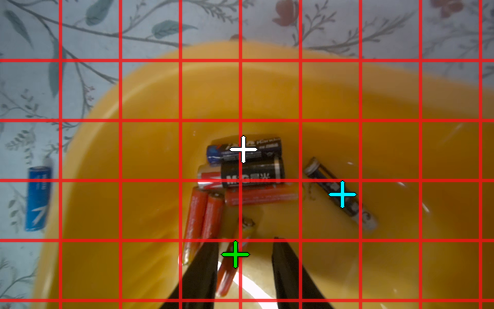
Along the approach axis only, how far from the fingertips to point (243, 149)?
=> 0.9 inches
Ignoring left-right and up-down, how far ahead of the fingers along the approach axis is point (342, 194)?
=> 0.3 inches
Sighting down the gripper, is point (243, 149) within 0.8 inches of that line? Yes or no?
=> no
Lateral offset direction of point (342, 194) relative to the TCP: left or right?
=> right
